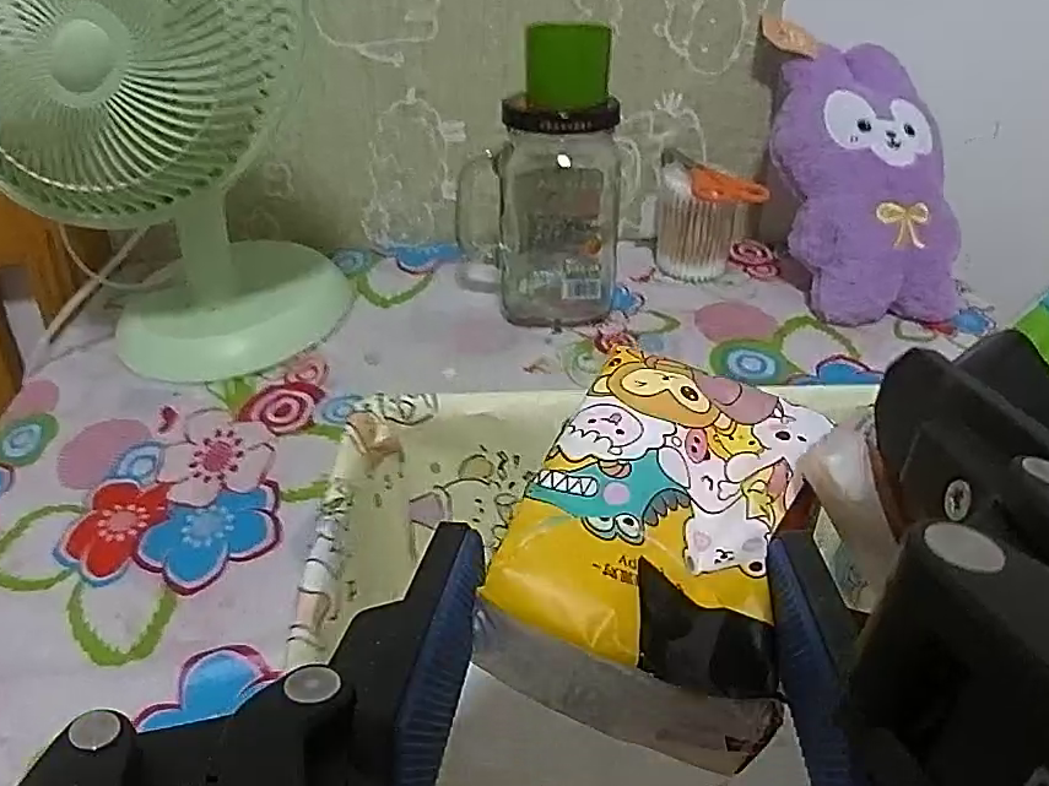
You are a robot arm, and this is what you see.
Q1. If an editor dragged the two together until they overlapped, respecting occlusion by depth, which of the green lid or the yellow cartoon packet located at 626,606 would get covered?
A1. The green lid.

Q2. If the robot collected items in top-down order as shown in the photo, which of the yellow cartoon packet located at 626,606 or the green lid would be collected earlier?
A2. The green lid.

